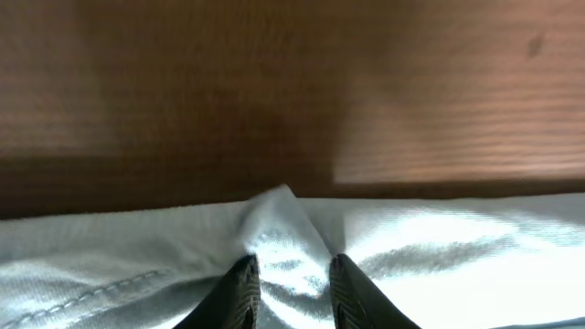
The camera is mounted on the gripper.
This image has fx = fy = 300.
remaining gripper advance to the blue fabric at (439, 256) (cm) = 0.9
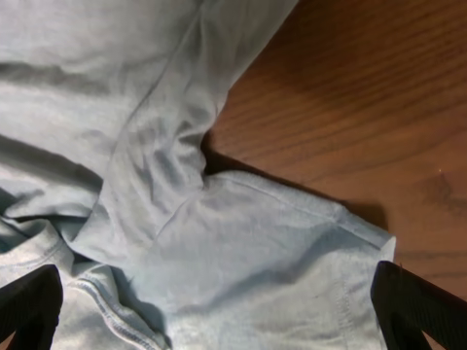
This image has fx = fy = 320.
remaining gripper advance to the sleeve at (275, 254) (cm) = 8.8
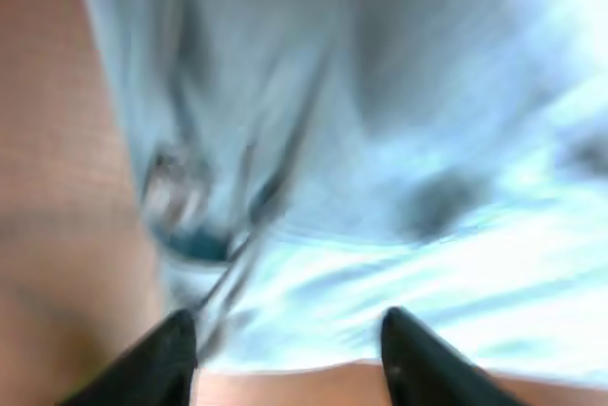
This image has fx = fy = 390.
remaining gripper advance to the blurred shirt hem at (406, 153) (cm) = 7.8
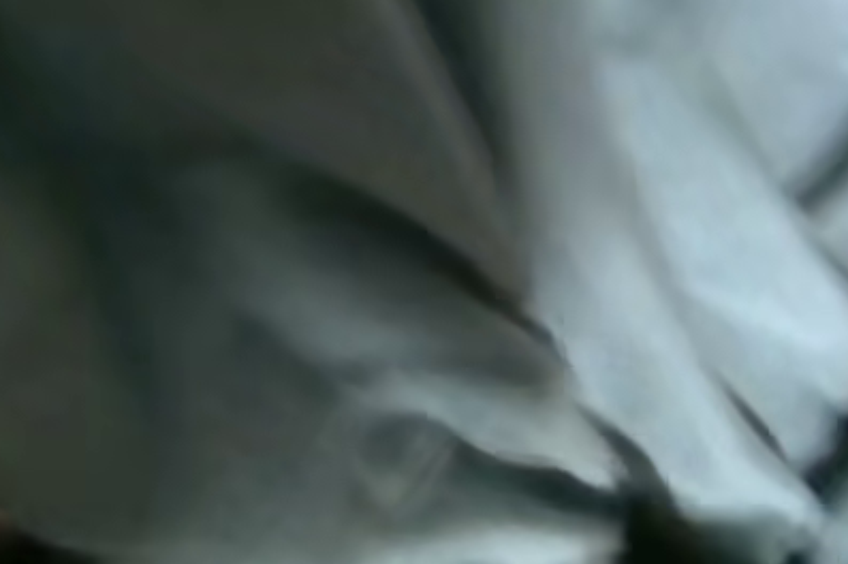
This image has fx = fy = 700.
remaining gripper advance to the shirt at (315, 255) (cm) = 2.8
